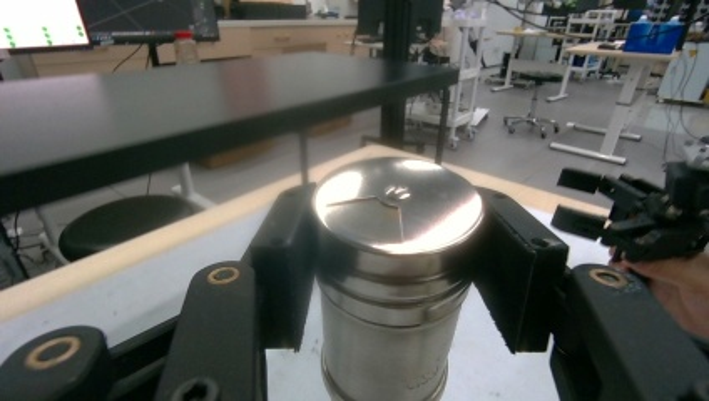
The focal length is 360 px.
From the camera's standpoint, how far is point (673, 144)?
2.869 metres

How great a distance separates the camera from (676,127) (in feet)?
10.729

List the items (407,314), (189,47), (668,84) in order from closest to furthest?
(407,314) < (189,47) < (668,84)

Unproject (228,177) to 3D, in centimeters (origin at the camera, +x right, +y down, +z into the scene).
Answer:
(-75.9, -14.2, 216.7)

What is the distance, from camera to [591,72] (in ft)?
17.762

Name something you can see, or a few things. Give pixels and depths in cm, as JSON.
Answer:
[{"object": "smooth steel canister", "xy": [393, 276], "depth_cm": 6.6}]

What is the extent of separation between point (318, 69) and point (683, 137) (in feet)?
12.745

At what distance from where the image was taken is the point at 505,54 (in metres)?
5.043

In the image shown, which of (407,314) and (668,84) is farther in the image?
(668,84)

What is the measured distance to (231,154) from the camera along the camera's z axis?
2.351 meters

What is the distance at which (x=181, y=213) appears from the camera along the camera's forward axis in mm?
1013

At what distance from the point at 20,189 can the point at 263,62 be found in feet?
0.894

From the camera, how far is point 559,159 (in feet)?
8.382

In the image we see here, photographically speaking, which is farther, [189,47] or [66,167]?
[189,47]

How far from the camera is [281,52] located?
2.779m

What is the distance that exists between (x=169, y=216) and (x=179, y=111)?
0.914 metres

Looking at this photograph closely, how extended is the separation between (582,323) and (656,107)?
5154 mm

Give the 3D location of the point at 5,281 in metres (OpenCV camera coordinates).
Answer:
(-1.167, 0.267, 1.206)
